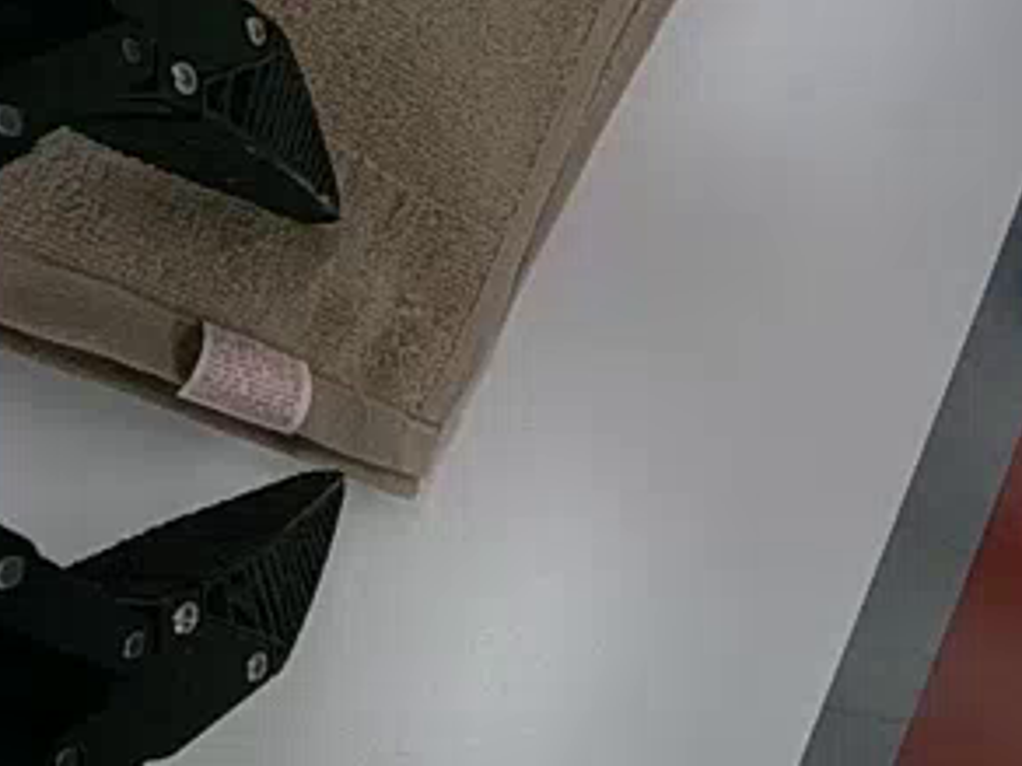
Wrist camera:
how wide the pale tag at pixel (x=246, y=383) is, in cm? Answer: 1.9 cm
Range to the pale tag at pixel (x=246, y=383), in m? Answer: 0.174 m
